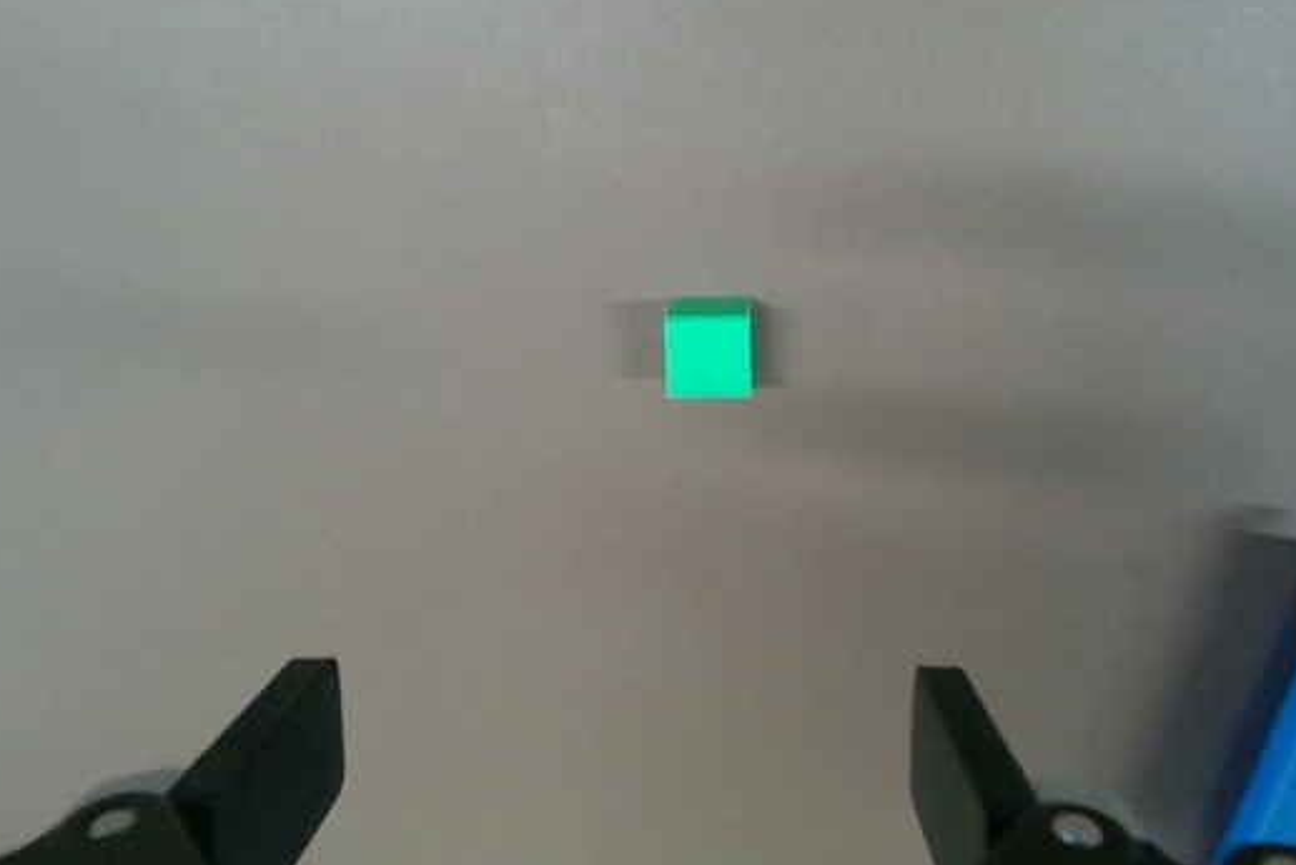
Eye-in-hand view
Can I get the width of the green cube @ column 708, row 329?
1.3 inches

